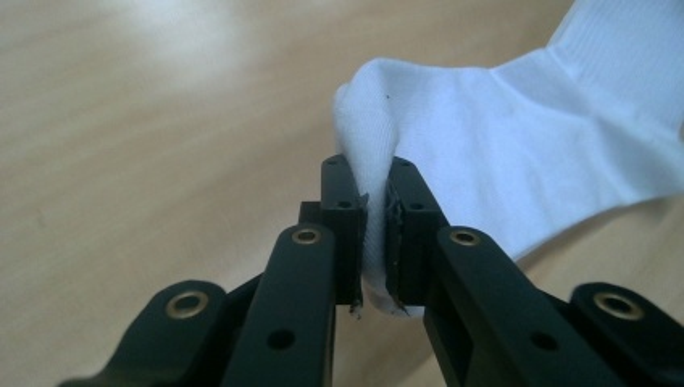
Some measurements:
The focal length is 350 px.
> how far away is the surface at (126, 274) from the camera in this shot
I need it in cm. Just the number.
14.1
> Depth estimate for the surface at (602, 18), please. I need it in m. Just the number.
0.187
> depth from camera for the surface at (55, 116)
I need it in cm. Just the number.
17.9
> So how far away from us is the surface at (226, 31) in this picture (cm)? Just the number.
21.7
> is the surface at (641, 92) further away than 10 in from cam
no
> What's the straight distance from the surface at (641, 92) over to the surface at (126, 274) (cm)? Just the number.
26.0
